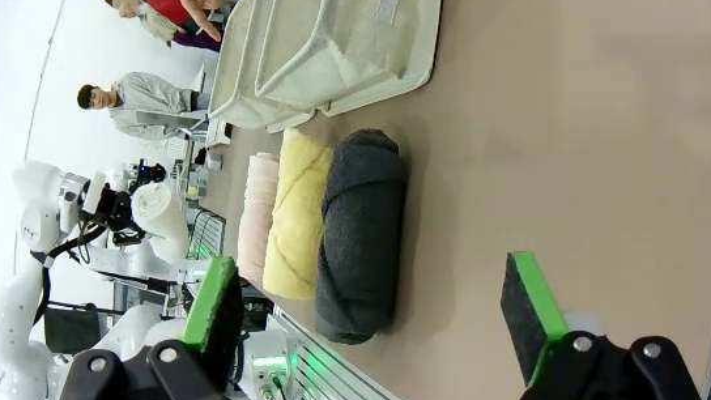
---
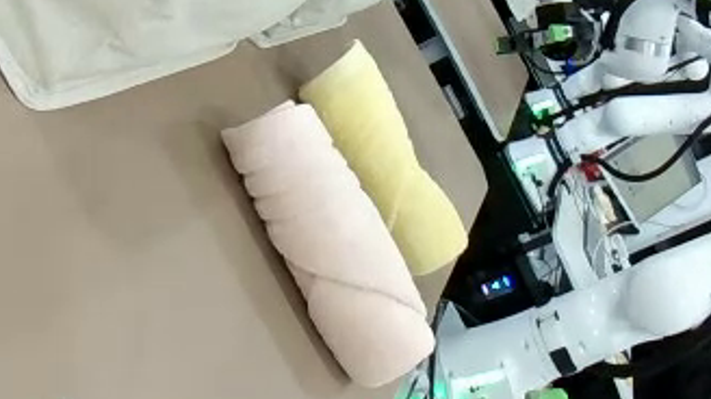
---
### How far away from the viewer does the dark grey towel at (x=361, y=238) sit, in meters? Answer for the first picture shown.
0.447 meters

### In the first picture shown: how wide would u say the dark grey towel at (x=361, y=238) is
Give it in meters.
0.080 meters

